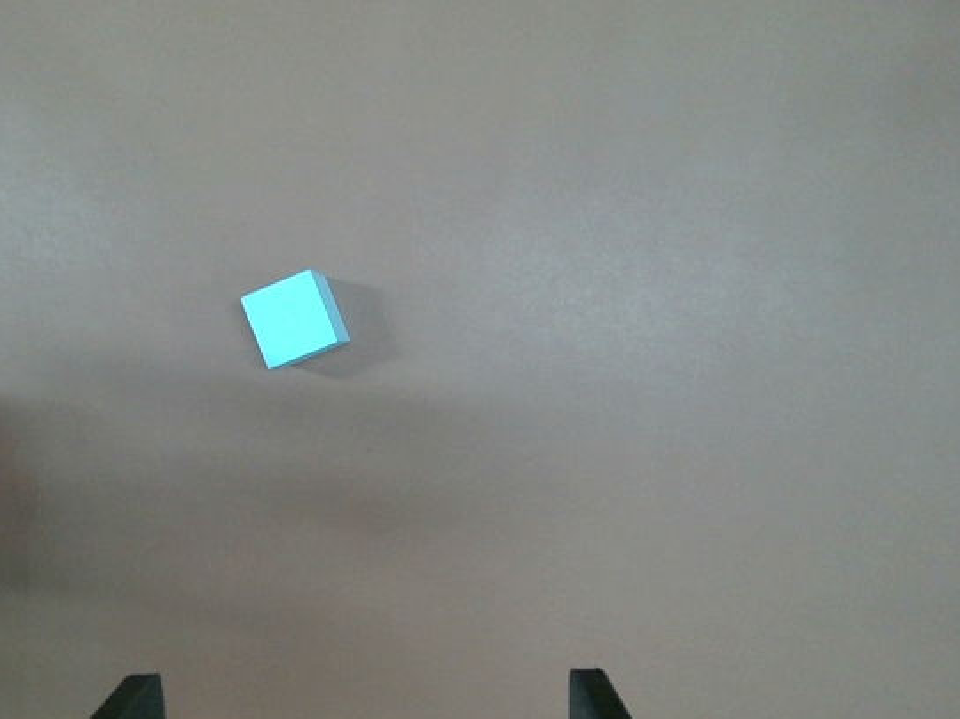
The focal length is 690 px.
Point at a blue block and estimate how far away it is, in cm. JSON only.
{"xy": [293, 311], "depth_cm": 52.3}
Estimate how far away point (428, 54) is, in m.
0.549
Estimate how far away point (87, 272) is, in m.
0.599
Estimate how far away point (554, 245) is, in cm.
55.9
